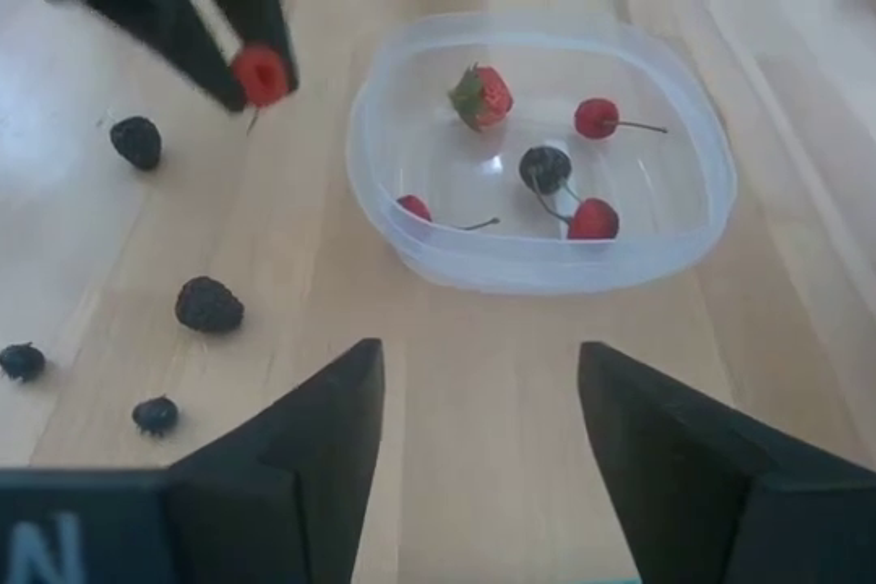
- For my lab report, what is the width of the red berry near (257, 65)? No need to be exact.
- about 2cm
- I'd like to know the distance between the dark blackberry near (23, 362) and the red berry near (257, 65). No need to be exact.
- about 15cm
